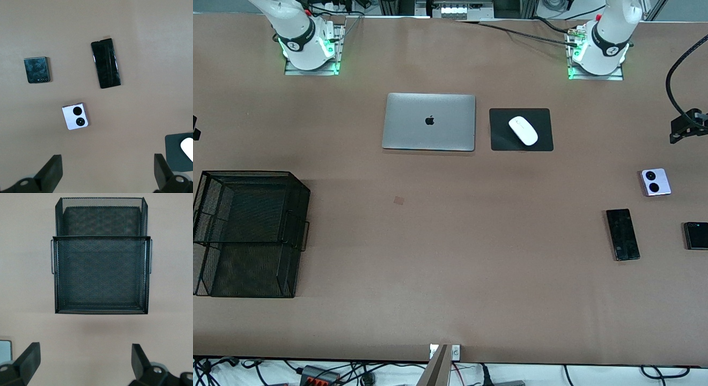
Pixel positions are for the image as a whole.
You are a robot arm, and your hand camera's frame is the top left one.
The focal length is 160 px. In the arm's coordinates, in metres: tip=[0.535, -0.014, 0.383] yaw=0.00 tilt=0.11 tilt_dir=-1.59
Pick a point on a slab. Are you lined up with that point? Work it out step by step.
Slab: at (106, 63)
Going straight down, the gripper lands at: (116, 94)
Error right in the picture ≈ -0.030 m
Error up in the picture ≈ 0.106 m
Picture right, in the arm's axes = (cos(yaw), sin(yaw)) = (cos(0.00), sin(0.00)) = (1.000, 0.000)
Picture up, in the arm's axes = (-sin(yaw), cos(yaw)) = (0.000, 1.000)
Move = error right × picture right + error up × picture up = -0.030 × (1.000, 0.000) + 0.106 × (0.000, 1.000) = (-0.030, 0.106) m
New position = tip + move = (0.535, -0.014) + (-0.030, 0.106) = (0.505, 0.092) m
Distance to move = √((-0.030)² + 0.106²) = 0.110 m
Lined up (within 0.02 m)? 0.110 ≥ 0.02, so no
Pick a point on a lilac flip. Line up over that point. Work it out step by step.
Lilac flip: at (75, 117)
Going straight down, the gripper lands at: (116, 94)
Error right in the picture ≈ -0.142 m
Error up in the picture ≈ -0.075 m
Picture right, in the arm's axes = (cos(yaw), sin(yaw)) = (cos(0.00), sin(0.00)) = (1.000, 0.000)
Picture up, in the arm's axes = (-sin(yaw), cos(yaw)) = (0.000, 1.000)
Move = error right × picture right + error up × picture up = -0.142 × (1.000, 0.000) + (-0.075) × (0.000, 1.000) = (-0.142, -0.075) m
New position = tip + move = (0.535, -0.014) + (-0.142, -0.075) = (0.393, -0.089) m
Distance to move = √((-0.142)² + (-0.075)²) = 0.161 m
Lined up to begin with (within 0.02 m)? 0.161 ≥ 0.02, so no
